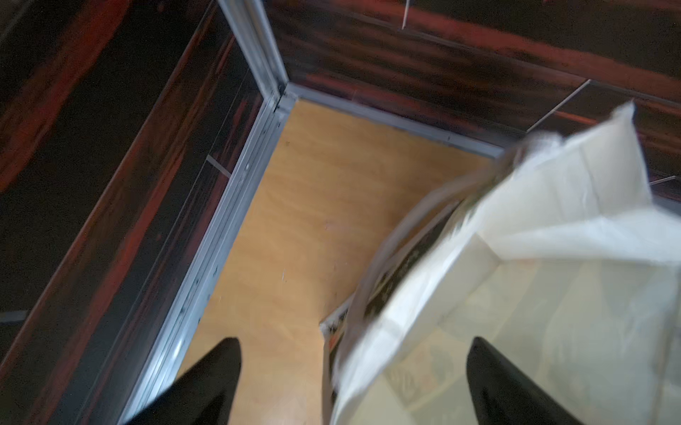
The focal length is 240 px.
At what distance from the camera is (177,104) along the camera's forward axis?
0.308 metres

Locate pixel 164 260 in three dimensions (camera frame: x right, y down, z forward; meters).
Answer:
(-0.284, 0.068, 0.370)

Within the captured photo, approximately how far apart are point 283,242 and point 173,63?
262 millimetres

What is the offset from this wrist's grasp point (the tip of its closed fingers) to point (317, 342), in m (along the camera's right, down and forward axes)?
(-0.044, 0.132, 0.265)

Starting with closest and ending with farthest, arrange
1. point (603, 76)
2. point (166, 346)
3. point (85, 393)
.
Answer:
1. point (603, 76)
2. point (85, 393)
3. point (166, 346)

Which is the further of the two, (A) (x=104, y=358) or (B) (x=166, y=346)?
(B) (x=166, y=346)

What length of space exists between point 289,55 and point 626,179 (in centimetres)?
45.3

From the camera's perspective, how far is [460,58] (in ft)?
1.017

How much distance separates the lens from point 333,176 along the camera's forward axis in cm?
42.3

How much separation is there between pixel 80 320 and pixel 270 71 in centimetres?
43.1

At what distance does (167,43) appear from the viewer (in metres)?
0.271

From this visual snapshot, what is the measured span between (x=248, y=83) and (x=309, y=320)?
399 millimetres

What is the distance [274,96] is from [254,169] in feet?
0.486

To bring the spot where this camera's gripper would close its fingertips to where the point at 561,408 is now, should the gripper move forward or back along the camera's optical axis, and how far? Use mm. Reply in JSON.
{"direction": "back", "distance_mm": 34}

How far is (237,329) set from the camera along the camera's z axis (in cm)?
36.7

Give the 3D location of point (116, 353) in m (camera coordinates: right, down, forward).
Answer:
(-0.327, 0.186, 0.337)

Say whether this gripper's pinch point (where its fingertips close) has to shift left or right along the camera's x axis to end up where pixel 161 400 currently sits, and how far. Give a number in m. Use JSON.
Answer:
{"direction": "left", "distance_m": 0.049}

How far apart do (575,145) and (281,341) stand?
395mm

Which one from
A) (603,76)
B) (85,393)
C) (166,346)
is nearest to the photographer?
(603,76)

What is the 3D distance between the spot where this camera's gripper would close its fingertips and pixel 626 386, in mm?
229

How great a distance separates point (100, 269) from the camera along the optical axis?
27.9 cm

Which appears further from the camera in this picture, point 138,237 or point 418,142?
point 418,142

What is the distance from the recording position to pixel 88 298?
0.905 ft

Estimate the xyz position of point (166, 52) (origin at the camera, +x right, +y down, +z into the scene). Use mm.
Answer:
(-207, -174, 274)

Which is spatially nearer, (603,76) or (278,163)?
(603,76)

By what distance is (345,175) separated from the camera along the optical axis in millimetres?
424

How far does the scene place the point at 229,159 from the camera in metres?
0.445
